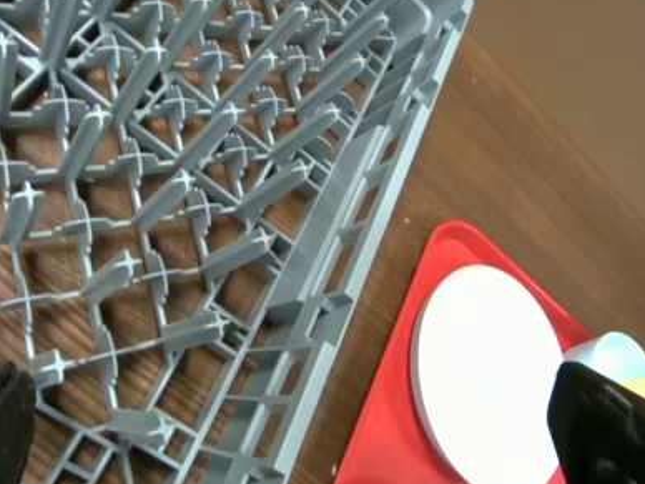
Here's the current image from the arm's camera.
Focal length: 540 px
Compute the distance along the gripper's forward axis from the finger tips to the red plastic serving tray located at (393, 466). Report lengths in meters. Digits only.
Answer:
0.196
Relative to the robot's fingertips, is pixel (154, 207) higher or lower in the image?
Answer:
higher
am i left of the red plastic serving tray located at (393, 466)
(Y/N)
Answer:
Y
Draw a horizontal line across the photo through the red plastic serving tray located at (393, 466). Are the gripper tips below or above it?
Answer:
above
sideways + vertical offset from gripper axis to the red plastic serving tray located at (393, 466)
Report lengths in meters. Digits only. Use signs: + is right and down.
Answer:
(0.074, 0.276)
